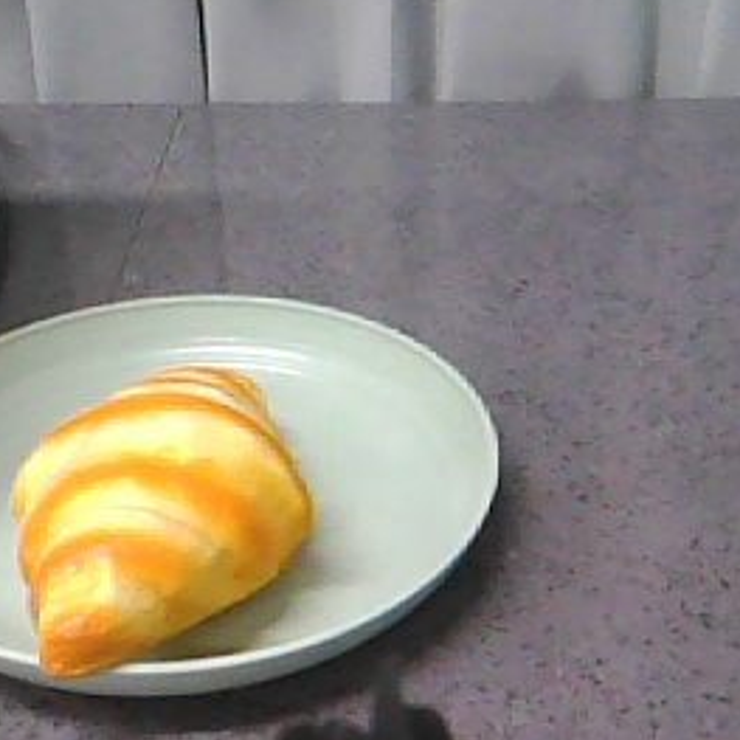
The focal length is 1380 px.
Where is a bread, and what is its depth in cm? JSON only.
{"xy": [161, 505], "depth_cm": 35.6}
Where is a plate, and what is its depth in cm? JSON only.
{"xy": [392, 437], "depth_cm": 45.6}
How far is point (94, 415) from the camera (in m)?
0.381
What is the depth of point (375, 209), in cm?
62.7
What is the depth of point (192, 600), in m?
0.354
